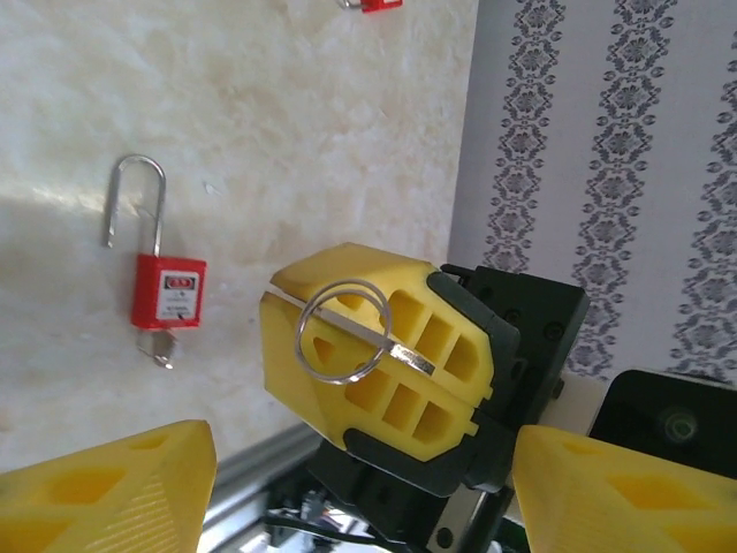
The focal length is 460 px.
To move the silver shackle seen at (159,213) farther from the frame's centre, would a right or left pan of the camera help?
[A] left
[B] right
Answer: B
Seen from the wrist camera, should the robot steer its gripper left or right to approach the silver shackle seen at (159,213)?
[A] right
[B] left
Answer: B
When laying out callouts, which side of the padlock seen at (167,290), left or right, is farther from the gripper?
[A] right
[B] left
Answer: B
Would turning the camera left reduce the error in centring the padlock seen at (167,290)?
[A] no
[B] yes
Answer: B
